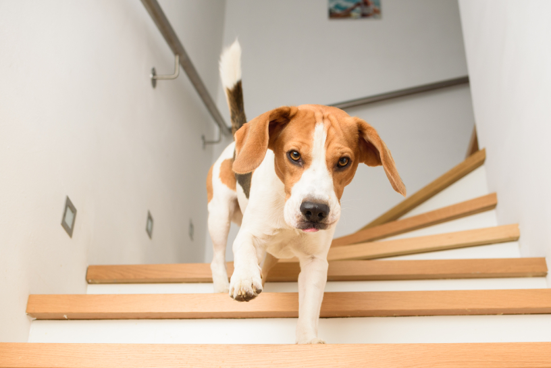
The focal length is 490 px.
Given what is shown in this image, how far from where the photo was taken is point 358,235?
10.6ft

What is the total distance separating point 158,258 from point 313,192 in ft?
6.30

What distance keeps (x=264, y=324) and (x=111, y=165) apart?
1.27 m

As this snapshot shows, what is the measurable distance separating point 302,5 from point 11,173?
4.18 metres

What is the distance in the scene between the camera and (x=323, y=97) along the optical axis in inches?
194

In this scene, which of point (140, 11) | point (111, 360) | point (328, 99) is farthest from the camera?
point (328, 99)

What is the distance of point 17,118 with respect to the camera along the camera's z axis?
1706 mm

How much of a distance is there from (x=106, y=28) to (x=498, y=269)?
210 centimetres

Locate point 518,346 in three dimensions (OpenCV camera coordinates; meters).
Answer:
(0.57, 0.38, 1.12)

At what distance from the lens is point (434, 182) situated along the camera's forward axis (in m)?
3.30

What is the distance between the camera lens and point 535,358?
110 cm

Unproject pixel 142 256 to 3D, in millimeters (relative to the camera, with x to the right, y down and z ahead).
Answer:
(-745, 405, 2771)

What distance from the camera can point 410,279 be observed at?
1.96m

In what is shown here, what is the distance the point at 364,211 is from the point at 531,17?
2.69 m

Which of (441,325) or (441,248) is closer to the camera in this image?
(441,325)

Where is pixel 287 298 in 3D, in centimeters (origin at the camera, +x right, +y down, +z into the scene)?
(4, 38, 161)

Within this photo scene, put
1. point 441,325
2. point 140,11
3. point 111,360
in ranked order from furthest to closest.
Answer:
1. point 140,11
2. point 441,325
3. point 111,360

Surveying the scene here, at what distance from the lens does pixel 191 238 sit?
3.74 m

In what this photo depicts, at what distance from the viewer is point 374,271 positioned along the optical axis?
195 centimetres

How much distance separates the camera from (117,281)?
6.92 feet

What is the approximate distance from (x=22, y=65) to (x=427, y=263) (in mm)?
1686

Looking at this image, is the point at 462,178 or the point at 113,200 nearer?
the point at 113,200

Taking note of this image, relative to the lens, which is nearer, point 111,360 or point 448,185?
point 111,360
